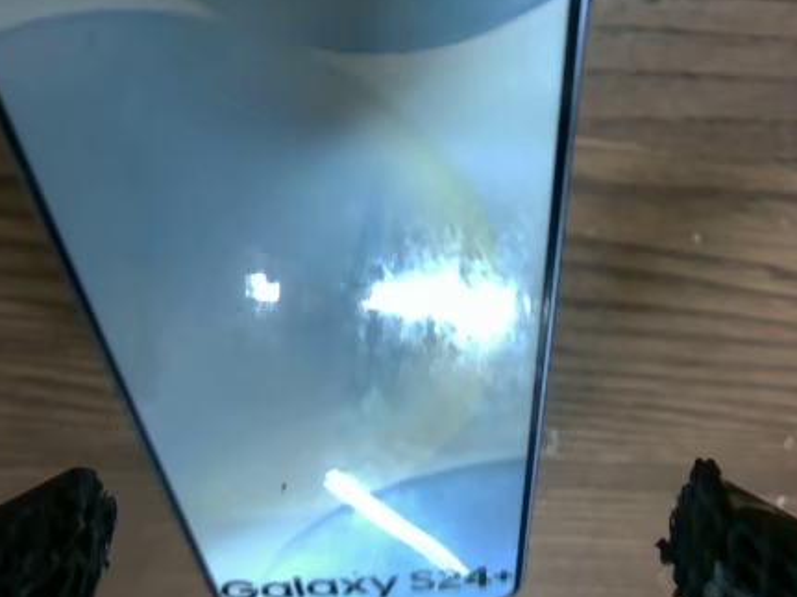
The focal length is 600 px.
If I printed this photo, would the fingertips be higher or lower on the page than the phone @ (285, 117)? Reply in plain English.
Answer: In the photo, the fingertips appear lower than the phone @ (285, 117).
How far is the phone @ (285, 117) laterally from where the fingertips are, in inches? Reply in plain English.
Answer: The lateral move that lines the hand up with the phone @ (285, 117) is 0.6 in left.
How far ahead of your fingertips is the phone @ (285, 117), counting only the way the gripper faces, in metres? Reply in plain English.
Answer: Along the gripper's pointing direction, the phone @ (285, 117) lies ahead of the fingertips by 0.009 m.
